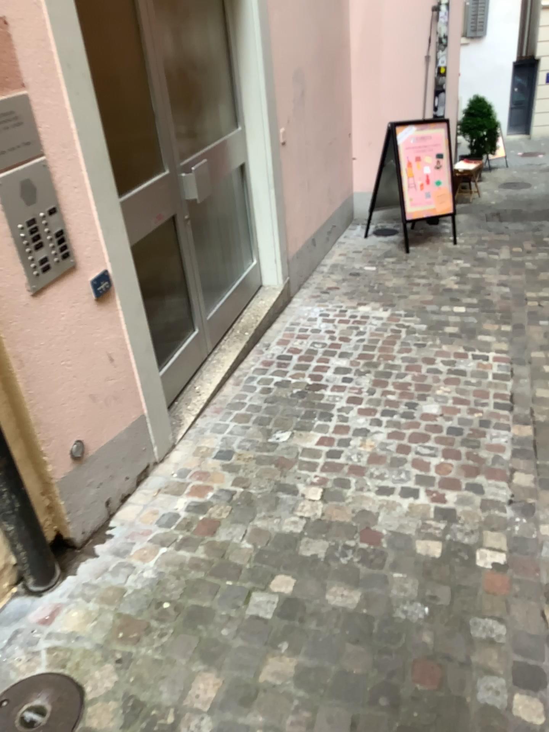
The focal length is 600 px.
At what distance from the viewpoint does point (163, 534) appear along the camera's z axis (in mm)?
2283

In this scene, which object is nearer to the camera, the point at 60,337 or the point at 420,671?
the point at 420,671

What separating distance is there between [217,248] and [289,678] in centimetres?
261

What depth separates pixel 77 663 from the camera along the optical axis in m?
1.75

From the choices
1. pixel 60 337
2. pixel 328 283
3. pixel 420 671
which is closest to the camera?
pixel 420 671

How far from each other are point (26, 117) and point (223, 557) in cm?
156

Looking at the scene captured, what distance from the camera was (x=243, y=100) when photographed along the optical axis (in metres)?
3.79

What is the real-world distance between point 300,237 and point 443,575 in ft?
10.9

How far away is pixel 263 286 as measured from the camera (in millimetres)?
4312

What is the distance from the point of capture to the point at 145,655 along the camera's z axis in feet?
5.79

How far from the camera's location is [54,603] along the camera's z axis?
196cm

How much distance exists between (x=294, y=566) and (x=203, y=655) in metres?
0.46

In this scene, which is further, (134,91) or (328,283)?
(328,283)

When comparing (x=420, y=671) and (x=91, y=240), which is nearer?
(x=420, y=671)

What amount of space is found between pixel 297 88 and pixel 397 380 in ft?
7.96

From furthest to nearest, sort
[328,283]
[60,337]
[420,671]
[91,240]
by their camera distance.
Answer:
[328,283] > [91,240] > [60,337] > [420,671]

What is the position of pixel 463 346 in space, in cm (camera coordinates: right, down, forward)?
(118, -7, 375)

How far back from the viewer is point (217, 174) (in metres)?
3.48

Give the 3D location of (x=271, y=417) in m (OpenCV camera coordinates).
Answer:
(-0.01, 0.30, 3.09)

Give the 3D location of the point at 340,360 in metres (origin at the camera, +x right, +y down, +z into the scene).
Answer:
(0.40, 0.01, 3.65)

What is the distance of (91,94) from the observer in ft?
6.66

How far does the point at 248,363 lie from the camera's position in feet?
12.1

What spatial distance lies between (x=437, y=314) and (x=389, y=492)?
2069 millimetres
